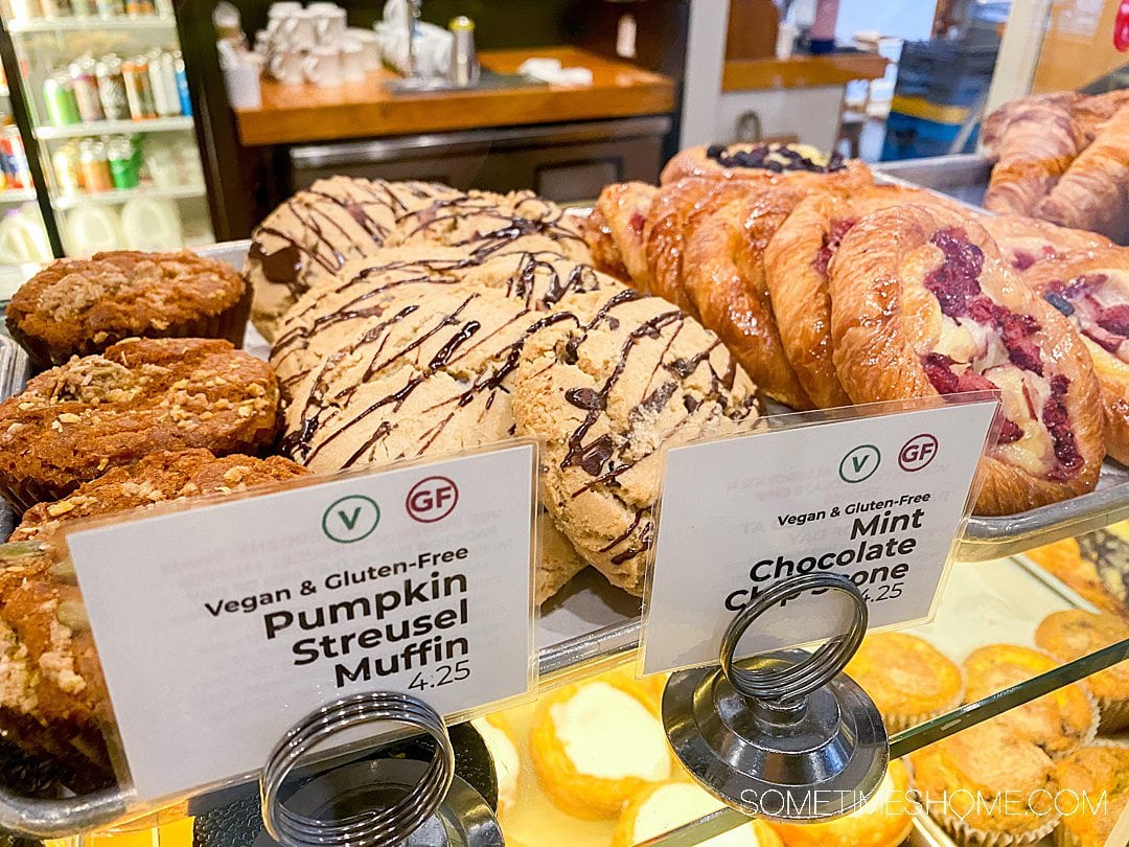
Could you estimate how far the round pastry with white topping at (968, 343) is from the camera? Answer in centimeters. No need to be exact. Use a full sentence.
From the viewpoint of this photo, the round pastry with white topping at (968, 343) is 44cm away.
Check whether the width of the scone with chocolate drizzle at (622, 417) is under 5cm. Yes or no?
no
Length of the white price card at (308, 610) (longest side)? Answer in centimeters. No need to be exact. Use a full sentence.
Measured end to end, the white price card at (308, 610) is approximately 10cm.
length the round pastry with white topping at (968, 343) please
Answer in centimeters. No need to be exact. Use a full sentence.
The span of the round pastry with white topping at (968, 343) along its longest direction is 13cm.
